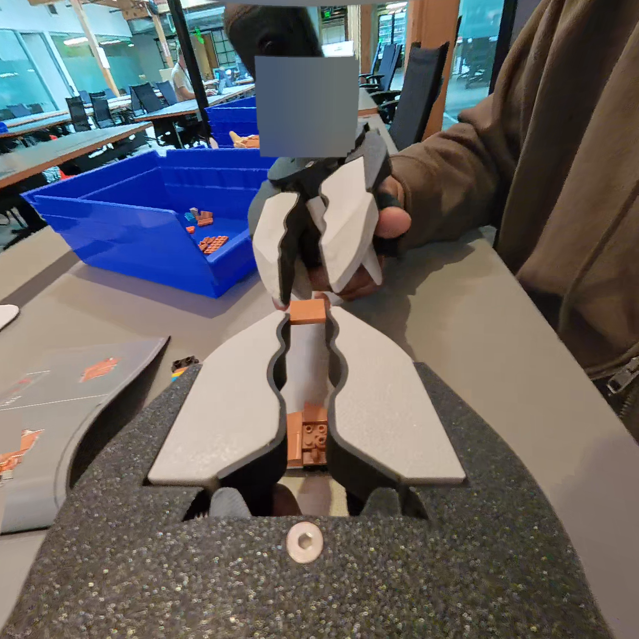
* **larger camera distance the spot at column 540, row 525 or the spot at column 5, row 10:** The spot at column 5, row 10
* **shallower of the spot at column 375, row 29 and the spot at column 430, row 66:** The spot at column 430, row 66
* **the spot at column 167, row 478/the spot at column 399, row 287 farther from lens:** The spot at column 399, row 287
* **measured distance the spot at column 540, row 525 to the spot at column 430, row 66:** 110.5cm
* **the spot at column 530, row 45 distance to camera:** 28.4cm
* **the spot at column 399, row 287–the spot at column 530, row 45 distance:** 23.0cm
* **d(the spot at column 5, row 10, the spot at column 375, row 29):** 583.5cm
